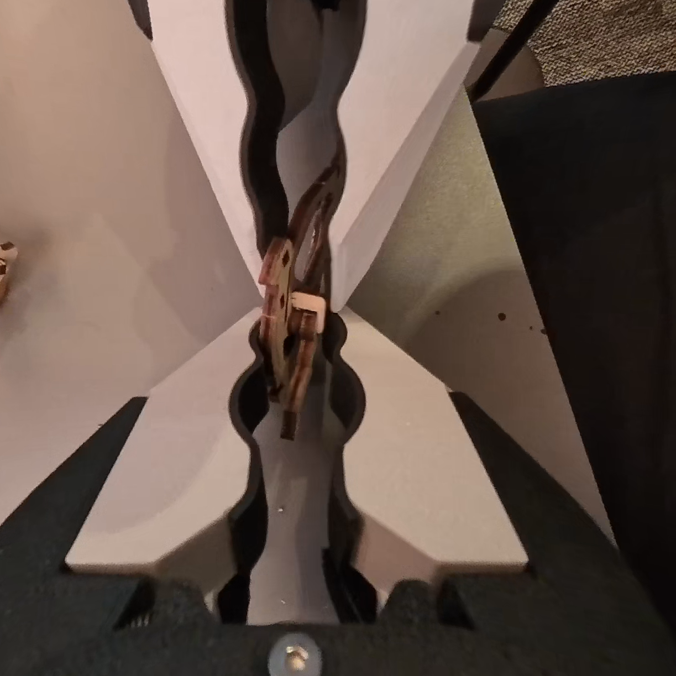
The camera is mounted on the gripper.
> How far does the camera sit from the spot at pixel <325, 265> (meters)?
0.113 m
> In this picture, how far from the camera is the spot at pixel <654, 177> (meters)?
0.201 m
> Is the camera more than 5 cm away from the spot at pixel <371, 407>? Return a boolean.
True
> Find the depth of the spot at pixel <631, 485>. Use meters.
0.183 m
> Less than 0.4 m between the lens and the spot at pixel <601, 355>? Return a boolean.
True
